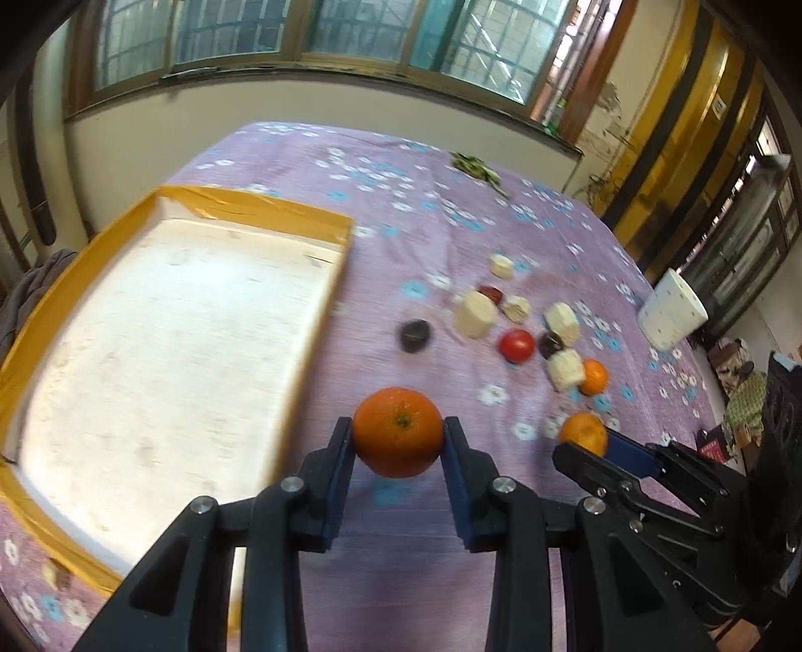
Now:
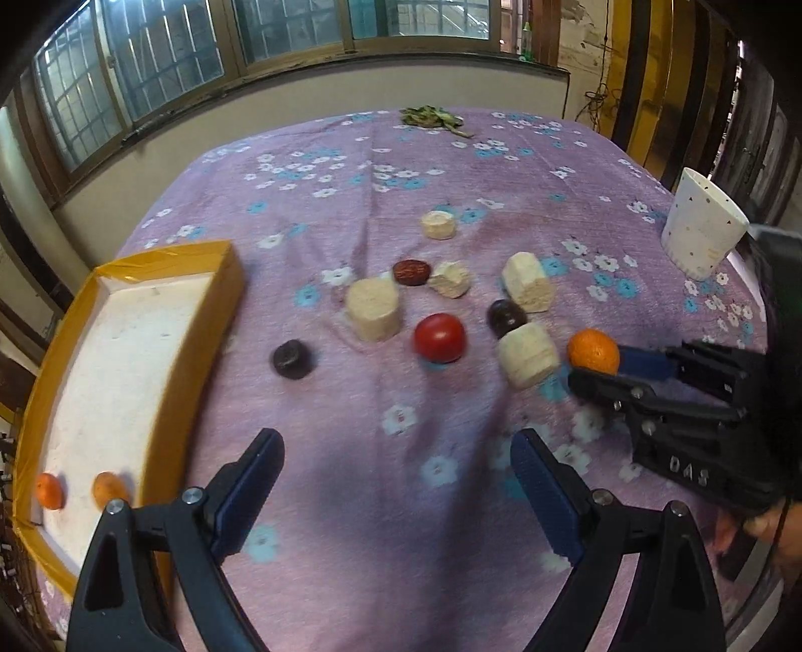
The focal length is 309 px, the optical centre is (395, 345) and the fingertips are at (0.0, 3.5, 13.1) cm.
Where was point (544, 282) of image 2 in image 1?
[576, 327]
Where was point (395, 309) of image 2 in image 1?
[496, 318]
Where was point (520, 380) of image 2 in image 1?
[562, 384]
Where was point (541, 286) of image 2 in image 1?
[574, 328]
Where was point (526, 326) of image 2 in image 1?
[567, 351]
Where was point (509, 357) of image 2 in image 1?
[558, 368]
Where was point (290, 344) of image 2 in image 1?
[421, 324]
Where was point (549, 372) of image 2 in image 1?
[576, 383]
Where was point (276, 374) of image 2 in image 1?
[396, 345]
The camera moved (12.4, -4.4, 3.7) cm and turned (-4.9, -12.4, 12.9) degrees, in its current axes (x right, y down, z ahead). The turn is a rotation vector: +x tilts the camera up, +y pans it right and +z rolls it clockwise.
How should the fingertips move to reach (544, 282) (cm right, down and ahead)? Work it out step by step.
Match in image 1: (576, 327)
Lens distortion: too large to triangulate
Depth by eye ≈ 18.5 cm
Right of the camera ≈ 9.9 cm
Down from the camera ≈ -4.2 cm
Offset = (right, down, depth) - fingertips = (9.9, -4.2, 18.5) - (0.0, 3.5, 13.1) = (9.9, -7.7, 5.4) cm
Between the fingers? no
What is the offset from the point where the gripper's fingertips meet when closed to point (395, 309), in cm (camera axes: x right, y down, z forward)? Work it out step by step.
Match in image 1: (496, 318)
Lens distortion: small
Without the rotation = (496, 318) rotated by (4.9, 12.4, -12.9) degrees = (566, 254)
Shift in x = 566 - 395 = 171 px
Pixels from centre = 566 - 395 = 171 px
Depth = (focal length · move right - pixels from centre · move ahead) / shift = (309 · 12.4 - 171 · 3.7) / 171 = (3831.6 - 632.7) / 171 = 3198.9 / 171 = 18.7 cm
Right of the camera = (x - centre x) · depth / focal length = (395 - 395) · 18.7 / 309 = 0.0 cm
Down from the camera = (y - centre y) · depth / focal length = (309 - 345) · 18.7 / 309 = -2.2 cm
Offset = (right, down, depth) - fingertips = (0.0, -2.2, 18.7) - (0.0, 3.5, 13.1) = (0.0, -5.7, 5.6) cm
Between the fingers? no
